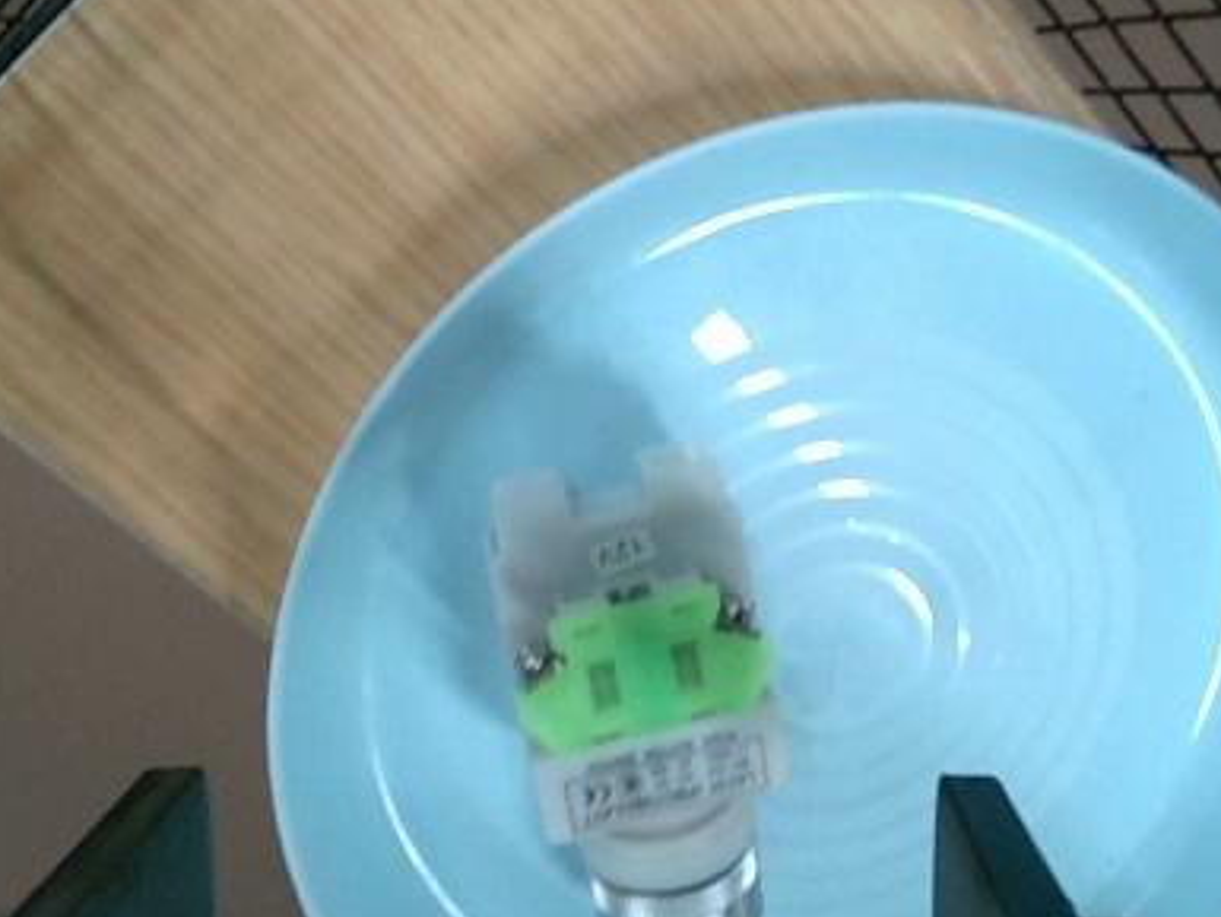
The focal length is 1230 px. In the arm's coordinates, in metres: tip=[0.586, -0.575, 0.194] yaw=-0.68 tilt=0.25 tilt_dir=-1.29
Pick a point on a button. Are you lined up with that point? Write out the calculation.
Button: at (645, 699)
Spot straight below the gripper: (561, 796)
Gap right in the image ≈ 0.012 m
Gap up in the image ≈ 0.014 m
Image right, in the arm's axes = (cos(yaw), sin(yaw)) = (cos(-0.68), sin(-0.68)) = (0.778, -0.629)
Image up, in the arm's axes = (-sin(yaw), cos(yaw)) = (0.629, 0.778)
Move = gap right * image right + gap up * image up = 0.012 * (0.778, -0.629) + 0.014 * (0.629, 0.778) = (0.018, 0.003) m
Target = tip + move = (0.586, -0.575) + (0.018, 0.003) = (0.604, -0.572) m
Length of the move = sqrt(0.018^2 + 0.003^2) = 0.018 m
Lined up (within 0.02 m)? 0.018 < 0.02, so yes
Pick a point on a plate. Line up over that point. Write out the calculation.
Plate: at (1054, 426)
Spot straight below the gripper: (561, 796)
Gap right in the image ≈ 0.089 m
Gap up in the image ≈ 0.041 m
Image right, in the arm's axes = (cos(yaw), sin(yaw)) = (cos(-0.68), sin(-0.68)) = (0.778, -0.629)
Image up, in the arm's axes = (-sin(yaw), cos(yaw)) = (0.629, 0.778)
Move = gap right * image right + gap up * image up = 0.089 * (0.778, -0.629) + 0.041 * (0.629, 0.778) = (0.095, -0.024) m
Target = tip + move = (0.586, -0.575) + (0.095, -0.024) = (0.681, -0.599) m
Length of the move = sqrt(0.095^2 + (-0.024)^2) = 0.098 m
Lined up before moving (within 0.02 m)? 0.098 >= 0.02, so no
